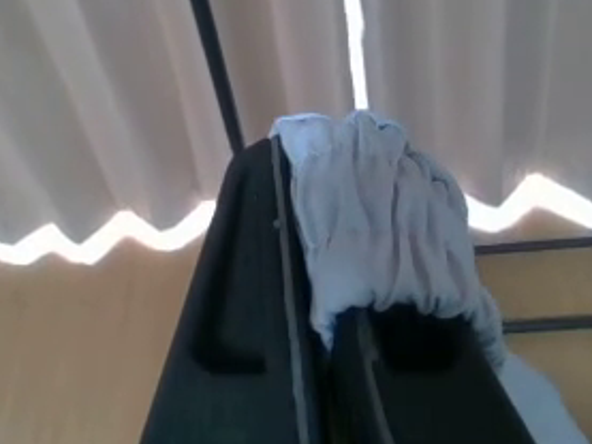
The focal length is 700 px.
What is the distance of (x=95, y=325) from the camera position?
4.421 ft

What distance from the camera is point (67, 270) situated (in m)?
1.44

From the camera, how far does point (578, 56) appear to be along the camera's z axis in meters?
1.08

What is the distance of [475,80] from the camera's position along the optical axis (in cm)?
111.2

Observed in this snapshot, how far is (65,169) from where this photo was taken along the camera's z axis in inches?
50.82

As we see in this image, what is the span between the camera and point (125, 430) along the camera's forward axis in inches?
47.61

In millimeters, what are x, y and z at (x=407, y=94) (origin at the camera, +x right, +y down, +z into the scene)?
(178, -208, 1143)

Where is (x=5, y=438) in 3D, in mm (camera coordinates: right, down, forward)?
(-525, 391, 1236)

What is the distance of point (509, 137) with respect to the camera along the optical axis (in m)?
1.21

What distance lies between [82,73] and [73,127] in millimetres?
157

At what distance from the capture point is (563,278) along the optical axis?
49.50 inches

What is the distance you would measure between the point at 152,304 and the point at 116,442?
0.27 meters

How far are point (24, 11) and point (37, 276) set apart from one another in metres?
0.62

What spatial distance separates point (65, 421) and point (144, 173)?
46.8 centimetres

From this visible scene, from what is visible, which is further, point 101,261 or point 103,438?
point 101,261

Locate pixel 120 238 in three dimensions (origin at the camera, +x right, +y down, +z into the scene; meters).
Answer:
(-0.370, 0.033, 1.449)

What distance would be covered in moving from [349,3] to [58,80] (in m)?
0.50

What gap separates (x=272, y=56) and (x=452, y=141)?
357mm

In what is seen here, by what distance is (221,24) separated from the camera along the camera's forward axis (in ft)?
3.37
